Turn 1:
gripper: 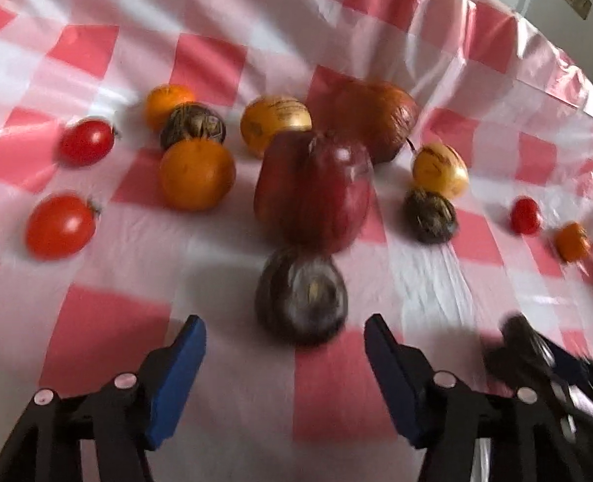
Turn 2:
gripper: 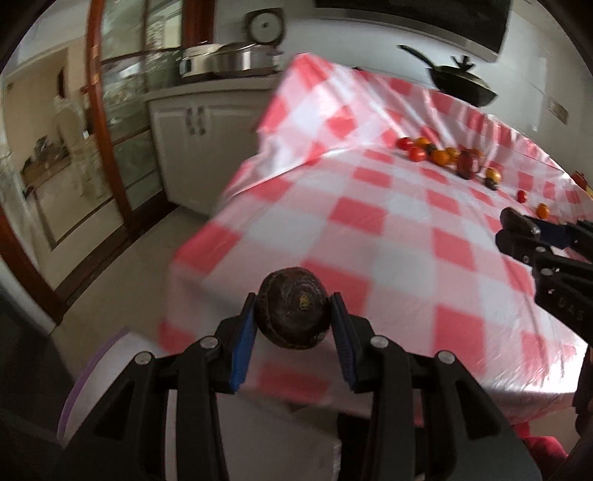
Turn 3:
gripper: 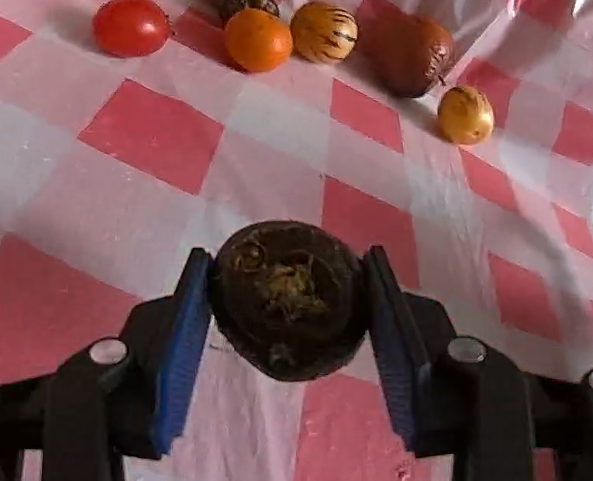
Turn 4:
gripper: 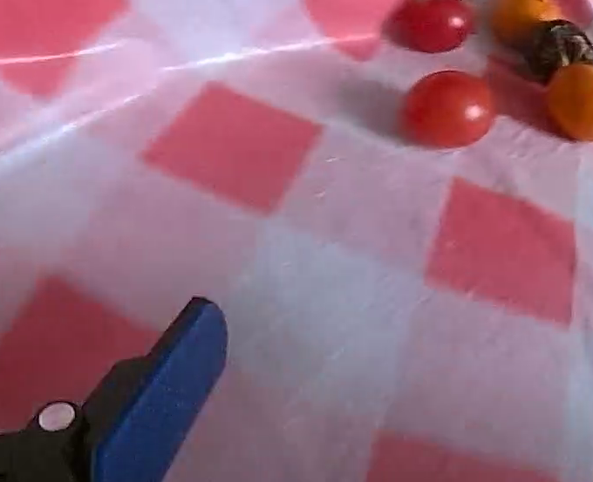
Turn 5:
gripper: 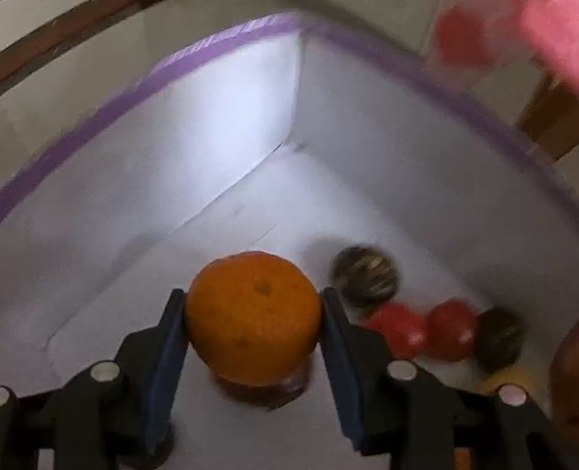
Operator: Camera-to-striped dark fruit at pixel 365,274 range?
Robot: 23.1 cm or so.
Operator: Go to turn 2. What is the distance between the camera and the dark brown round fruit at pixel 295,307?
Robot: The camera is 10.5 cm from the dark brown round fruit at pixel 295,307.
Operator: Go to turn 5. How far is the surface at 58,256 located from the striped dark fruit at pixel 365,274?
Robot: Around 17.8 cm, point to point.
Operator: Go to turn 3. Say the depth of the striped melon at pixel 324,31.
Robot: 29.8 cm from the camera.
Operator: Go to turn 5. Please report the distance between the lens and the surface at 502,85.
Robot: About 77.6 cm.
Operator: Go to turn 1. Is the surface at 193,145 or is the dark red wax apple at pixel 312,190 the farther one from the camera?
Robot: The surface at 193,145 is farther.
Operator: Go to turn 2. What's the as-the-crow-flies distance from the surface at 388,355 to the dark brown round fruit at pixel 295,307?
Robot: The distance is about 5.0 cm.
